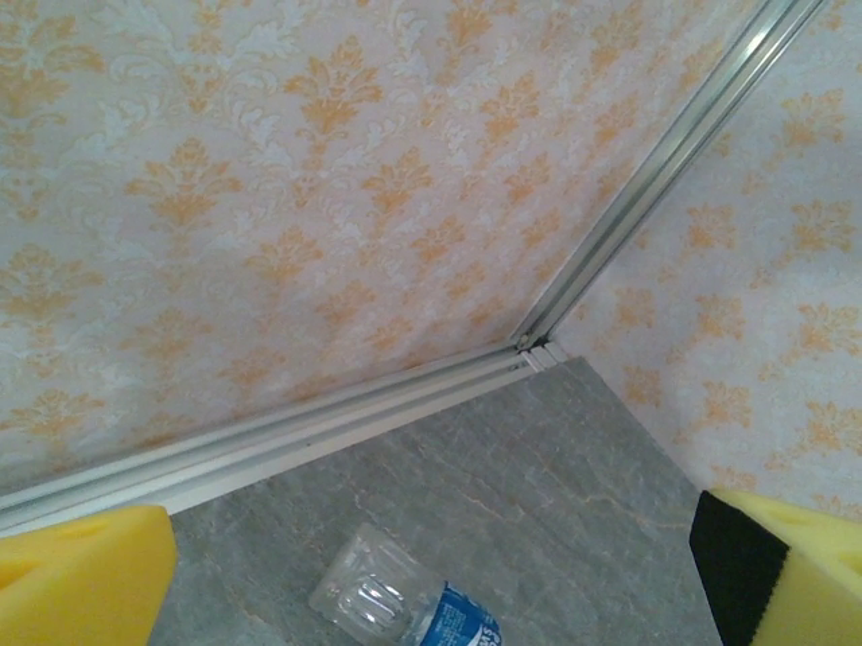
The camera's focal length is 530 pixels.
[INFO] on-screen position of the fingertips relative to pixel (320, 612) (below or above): Above.
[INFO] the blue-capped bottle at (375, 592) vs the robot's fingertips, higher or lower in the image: Lower.
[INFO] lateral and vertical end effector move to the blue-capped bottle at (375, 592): Left: 1 inch; down: 9 inches.
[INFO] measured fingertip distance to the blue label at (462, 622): 11 inches.
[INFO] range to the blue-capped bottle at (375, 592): 13 inches.
